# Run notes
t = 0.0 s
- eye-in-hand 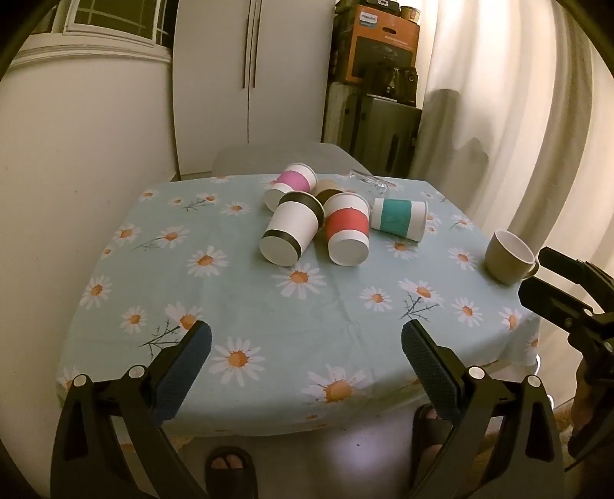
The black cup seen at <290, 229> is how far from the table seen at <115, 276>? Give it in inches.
10.9 inches
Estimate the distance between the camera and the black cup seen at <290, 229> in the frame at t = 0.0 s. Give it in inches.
11.6 inches
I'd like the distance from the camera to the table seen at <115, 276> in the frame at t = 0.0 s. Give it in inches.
10.5 inches
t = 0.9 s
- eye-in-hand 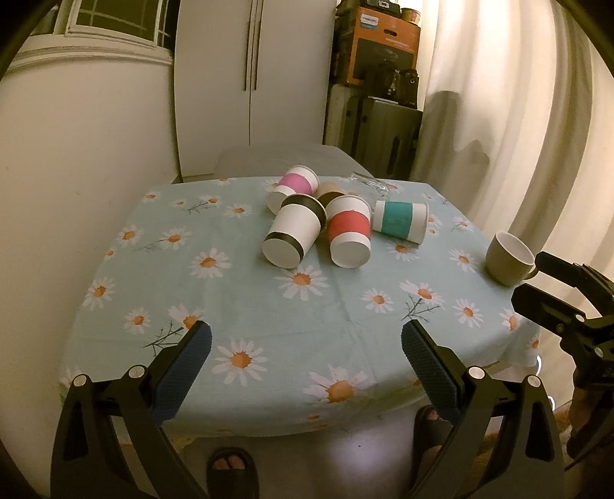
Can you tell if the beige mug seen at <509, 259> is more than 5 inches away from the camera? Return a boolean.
True
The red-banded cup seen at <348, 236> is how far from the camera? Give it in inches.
12.0 inches
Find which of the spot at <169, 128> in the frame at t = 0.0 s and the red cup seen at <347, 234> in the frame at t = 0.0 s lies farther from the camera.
The spot at <169, 128> in the frame at t = 0.0 s
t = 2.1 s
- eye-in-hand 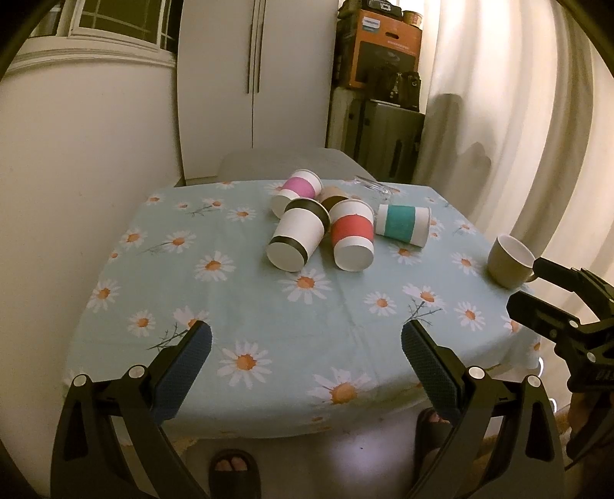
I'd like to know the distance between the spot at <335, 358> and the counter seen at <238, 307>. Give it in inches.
5.1 inches
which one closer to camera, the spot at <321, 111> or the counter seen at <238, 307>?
The counter seen at <238, 307>
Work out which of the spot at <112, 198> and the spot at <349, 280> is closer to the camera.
The spot at <349, 280>
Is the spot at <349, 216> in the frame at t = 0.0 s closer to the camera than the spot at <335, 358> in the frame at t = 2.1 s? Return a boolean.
False
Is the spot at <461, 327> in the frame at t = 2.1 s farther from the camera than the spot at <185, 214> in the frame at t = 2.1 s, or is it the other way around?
The spot at <185, 214> in the frame at t = 2.1 s
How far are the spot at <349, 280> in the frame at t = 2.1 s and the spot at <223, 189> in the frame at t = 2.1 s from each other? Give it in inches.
14.5 inches
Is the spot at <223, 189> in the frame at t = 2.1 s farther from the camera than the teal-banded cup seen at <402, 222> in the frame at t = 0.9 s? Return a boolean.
True
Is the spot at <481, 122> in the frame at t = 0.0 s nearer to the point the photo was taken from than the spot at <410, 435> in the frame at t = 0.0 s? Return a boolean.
False
